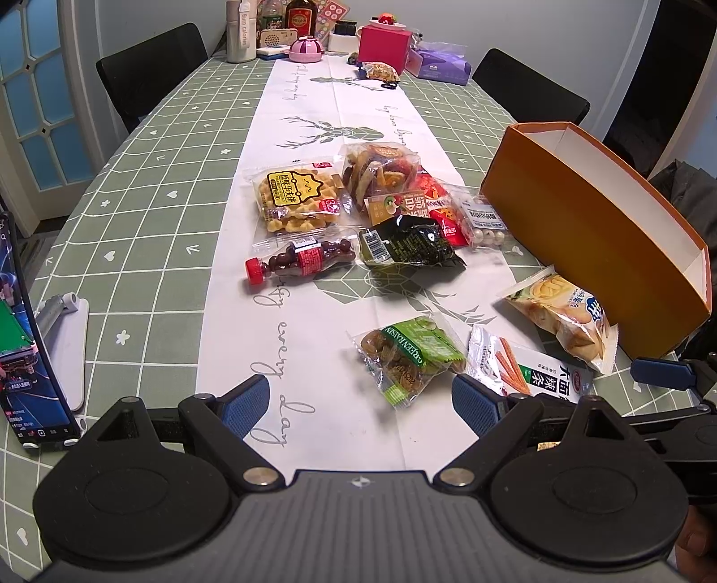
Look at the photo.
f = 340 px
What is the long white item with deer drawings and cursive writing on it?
A table runner
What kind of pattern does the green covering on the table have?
It has a grid of white lines with small white shapes such as hearts.
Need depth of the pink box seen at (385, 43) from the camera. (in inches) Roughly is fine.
25
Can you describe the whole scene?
Several packaged snacks and a red-capped bottle are spread along the middle of a long table, beside an open orange-brown box. A black gripper with blue pads reaches in from the bottom, and a phone or tablet screen stands at the left. Bottles, boxes and other items sit at the far end, with dark chairs on either side.
